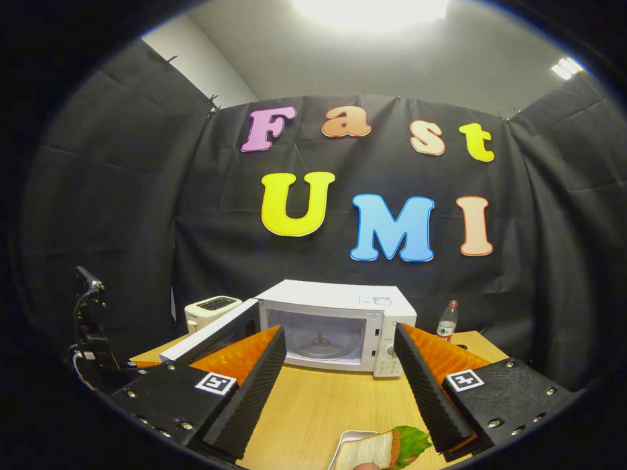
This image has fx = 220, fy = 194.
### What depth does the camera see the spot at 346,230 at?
about 85.5 centimeters

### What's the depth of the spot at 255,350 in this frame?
about 10.7 centimeters

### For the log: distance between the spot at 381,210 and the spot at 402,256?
about 23.1 centimeters

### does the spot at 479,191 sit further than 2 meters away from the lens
nope

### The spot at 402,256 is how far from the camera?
about 79.8 centimeters

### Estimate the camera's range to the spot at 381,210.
about 83.5 centimeters

